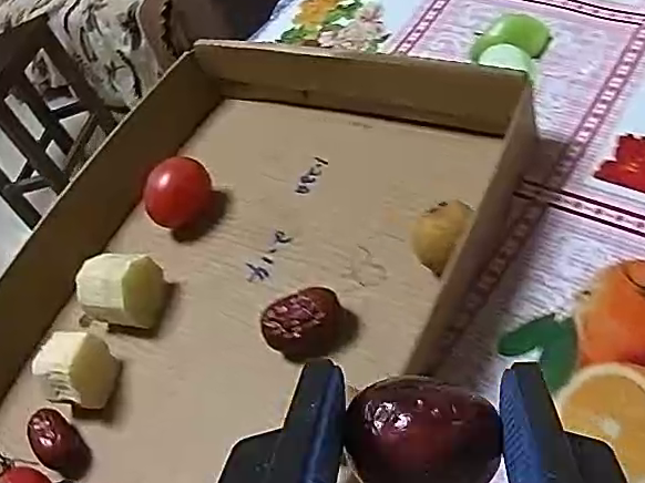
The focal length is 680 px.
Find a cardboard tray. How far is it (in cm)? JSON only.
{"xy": [321, 150], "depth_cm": 33.4}
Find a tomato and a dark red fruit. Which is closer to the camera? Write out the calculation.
Tomato: at (180, 189), depth: about 30.7 cm
Dark red fruit: at (420, 440), depth: about 11.4 cm
Compare the depths: 11.4 < 30.7
Closer: dark red fruit
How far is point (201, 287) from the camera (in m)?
0.295
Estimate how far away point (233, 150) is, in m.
0.354
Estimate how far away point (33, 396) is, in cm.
28.1
